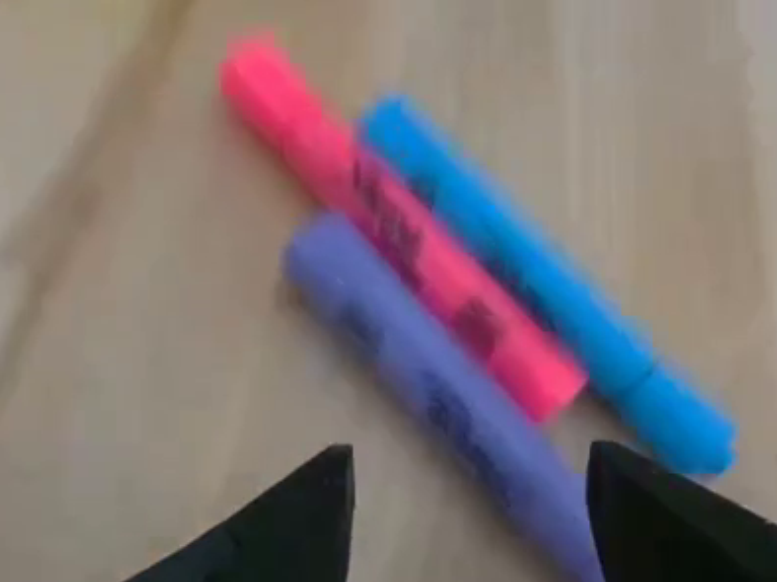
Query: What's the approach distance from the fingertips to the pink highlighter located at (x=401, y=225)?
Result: 5.2 cm
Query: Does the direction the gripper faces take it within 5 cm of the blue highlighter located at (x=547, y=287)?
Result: yep
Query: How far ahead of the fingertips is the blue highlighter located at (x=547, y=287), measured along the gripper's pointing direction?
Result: 5.3 cm
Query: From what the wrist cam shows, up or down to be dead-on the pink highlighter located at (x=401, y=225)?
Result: up
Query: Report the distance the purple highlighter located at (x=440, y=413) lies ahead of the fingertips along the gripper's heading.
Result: 2.4 cm
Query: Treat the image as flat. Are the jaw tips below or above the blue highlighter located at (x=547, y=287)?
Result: below
